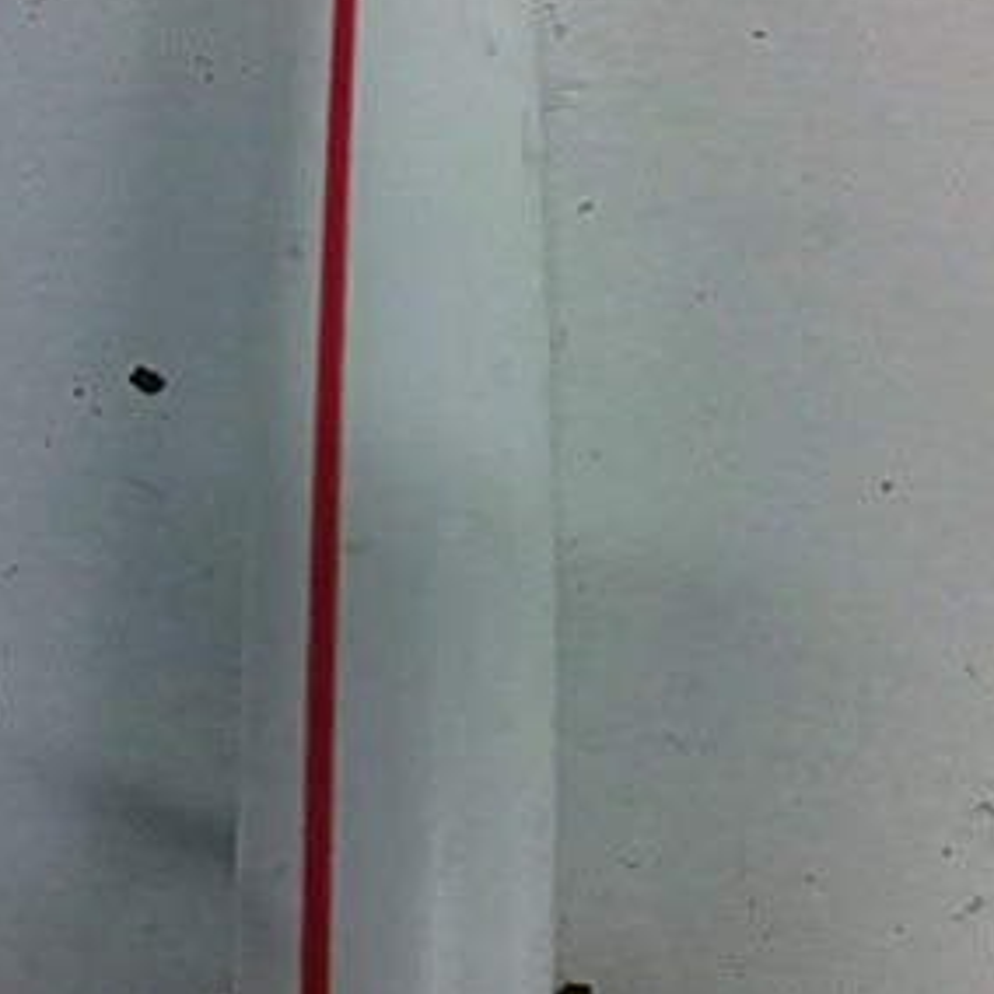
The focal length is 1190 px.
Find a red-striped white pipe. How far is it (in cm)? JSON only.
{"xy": [393, 859], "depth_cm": 8.6}
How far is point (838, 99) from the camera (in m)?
0.11
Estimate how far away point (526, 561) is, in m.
0.10
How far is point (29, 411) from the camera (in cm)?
14.4
